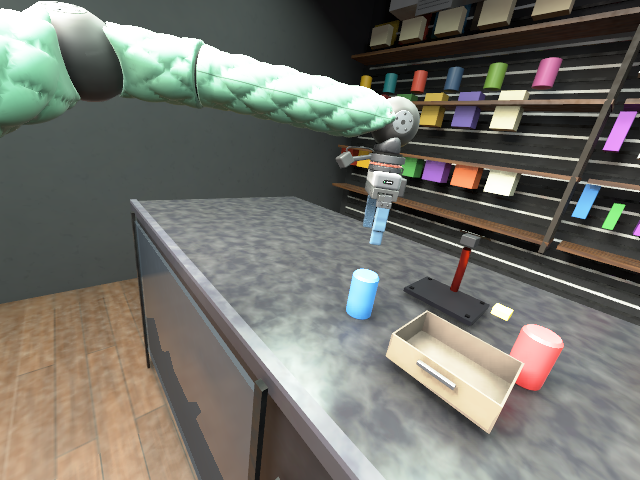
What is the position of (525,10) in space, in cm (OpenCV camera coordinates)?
(159.4, -178.0, 206.5)

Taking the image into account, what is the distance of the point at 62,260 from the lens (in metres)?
1.92

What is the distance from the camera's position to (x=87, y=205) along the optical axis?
6.260 feet

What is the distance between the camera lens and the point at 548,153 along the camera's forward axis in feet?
6.81

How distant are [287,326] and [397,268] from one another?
0.50 meters

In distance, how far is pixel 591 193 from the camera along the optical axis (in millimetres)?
1719

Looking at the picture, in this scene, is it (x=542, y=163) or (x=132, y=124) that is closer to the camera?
(x=132, y=124)

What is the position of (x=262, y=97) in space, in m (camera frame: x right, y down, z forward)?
(-0.091, -0.226, 0.422)

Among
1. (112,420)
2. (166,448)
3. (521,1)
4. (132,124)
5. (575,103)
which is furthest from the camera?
(521,1)

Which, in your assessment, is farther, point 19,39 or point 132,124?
point 132,124

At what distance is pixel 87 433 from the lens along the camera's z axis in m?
1.13

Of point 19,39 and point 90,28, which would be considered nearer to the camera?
point 19,39

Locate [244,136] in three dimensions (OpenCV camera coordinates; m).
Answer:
(-0.709, -0.972, 2.501)

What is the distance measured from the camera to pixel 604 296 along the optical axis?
1.94m

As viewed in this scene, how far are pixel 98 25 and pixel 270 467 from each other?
0.79 m

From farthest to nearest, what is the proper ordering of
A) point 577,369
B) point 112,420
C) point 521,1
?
1. point 521,1
2. point 112,420
3. point 577,369

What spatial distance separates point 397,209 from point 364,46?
1928 mm

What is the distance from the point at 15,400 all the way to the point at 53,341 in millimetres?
397

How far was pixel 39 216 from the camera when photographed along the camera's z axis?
176.3 cm

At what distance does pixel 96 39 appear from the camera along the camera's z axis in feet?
1.16

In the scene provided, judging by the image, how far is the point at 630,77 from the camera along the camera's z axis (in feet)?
5.64

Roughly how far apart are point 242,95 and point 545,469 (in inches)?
26.95

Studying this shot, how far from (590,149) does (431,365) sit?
6.873 ft
